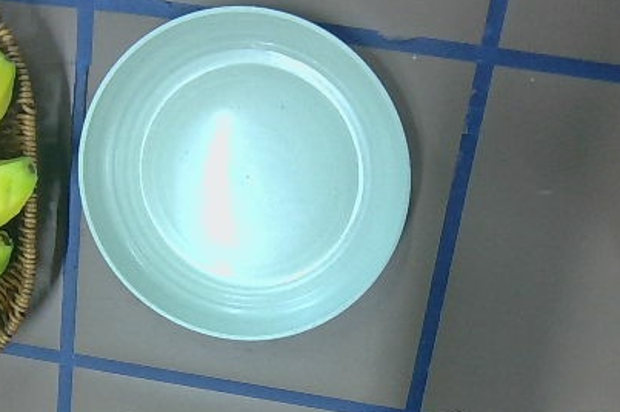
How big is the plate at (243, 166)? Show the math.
Actual size: about 19.7 cm
Edge pixels: (244, 6), (244, 338)
Size in pixels = 338 - 6 = 332 px
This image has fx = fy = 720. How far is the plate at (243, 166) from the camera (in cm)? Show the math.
Depth = focal length * actual size / size in pixels = 720 * 19.7 / 332 = 42.7 cm
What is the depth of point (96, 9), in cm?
42.9
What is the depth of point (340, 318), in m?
0.468
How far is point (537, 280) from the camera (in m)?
0.448
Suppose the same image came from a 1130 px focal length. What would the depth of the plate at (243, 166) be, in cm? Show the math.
Depth = focal length * actual size / size in pixels = 1130 * 19.7 / 332 = 67.1 cm
